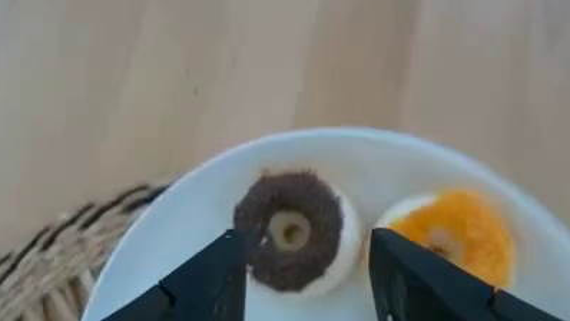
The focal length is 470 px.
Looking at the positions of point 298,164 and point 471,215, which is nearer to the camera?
point 471,215

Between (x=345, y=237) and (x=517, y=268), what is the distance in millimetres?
61

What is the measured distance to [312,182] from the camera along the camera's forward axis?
0.180 meters

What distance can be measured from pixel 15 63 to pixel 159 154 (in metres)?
0.114

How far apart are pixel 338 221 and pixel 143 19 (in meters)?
0.161

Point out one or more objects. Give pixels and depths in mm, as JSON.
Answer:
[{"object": "white plate", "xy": [536, 252], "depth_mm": 165}, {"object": "orange donut", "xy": [453, 237], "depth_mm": 165}, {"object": "brown donut", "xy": [290, 230], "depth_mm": 177}]

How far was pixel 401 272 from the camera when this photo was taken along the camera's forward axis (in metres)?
0.086

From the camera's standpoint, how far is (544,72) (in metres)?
0.204

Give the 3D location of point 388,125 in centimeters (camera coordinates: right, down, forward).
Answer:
(4.6, -1.5, 21.0)

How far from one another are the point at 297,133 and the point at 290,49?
0.064 meters

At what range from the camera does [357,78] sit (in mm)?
220

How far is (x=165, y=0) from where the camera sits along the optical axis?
0.253 metres

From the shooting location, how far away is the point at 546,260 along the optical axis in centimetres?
16.3

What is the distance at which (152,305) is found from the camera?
0.066 metres

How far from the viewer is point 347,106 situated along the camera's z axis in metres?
0.217

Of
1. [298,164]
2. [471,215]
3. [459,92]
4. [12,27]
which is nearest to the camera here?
[471,215]

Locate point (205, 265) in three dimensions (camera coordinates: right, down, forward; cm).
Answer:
(-1.4, 1.9, 8.1)

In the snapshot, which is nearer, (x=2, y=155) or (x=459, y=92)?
(x=459, y=92)
